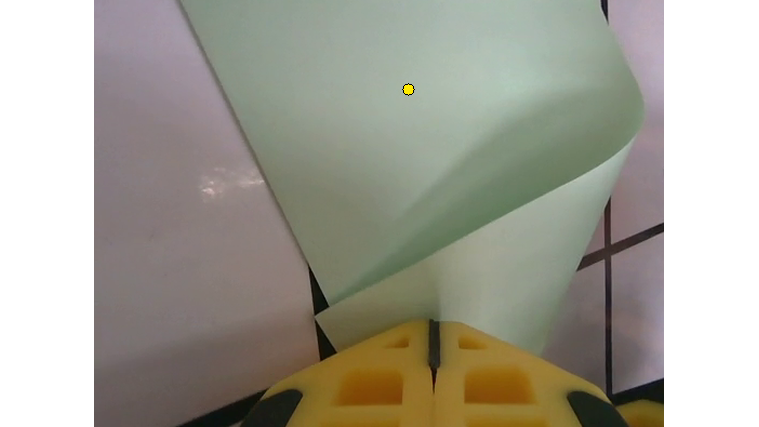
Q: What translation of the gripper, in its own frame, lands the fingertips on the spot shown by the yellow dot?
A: left: 0.006 meters, up: 0.051 meters and forward: 0.022 meters
